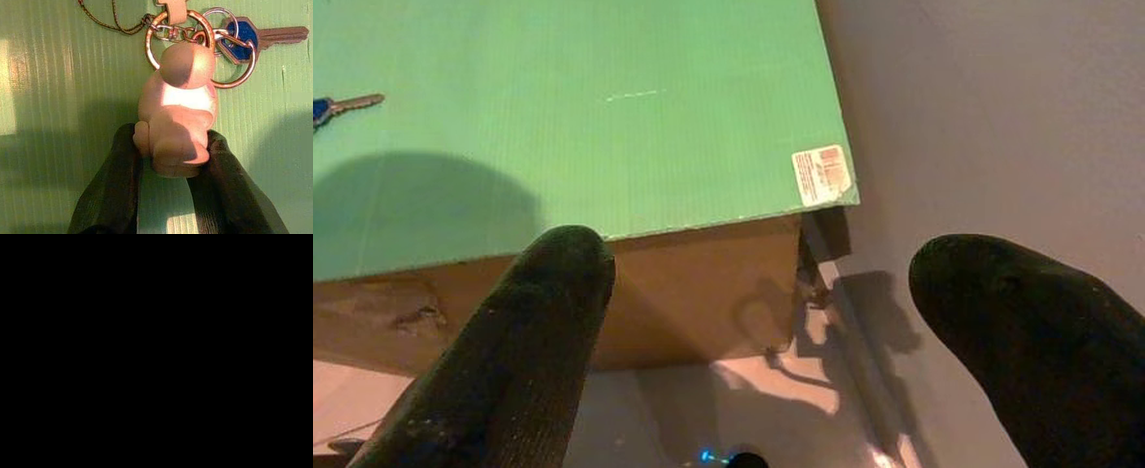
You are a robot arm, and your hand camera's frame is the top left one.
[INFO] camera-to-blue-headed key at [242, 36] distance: 4.3 in.
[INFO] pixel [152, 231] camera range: 4.1 in.
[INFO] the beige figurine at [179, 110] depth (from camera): 3.3 in.
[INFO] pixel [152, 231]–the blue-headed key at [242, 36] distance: 3.6 in.
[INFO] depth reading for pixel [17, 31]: 3.5 in.
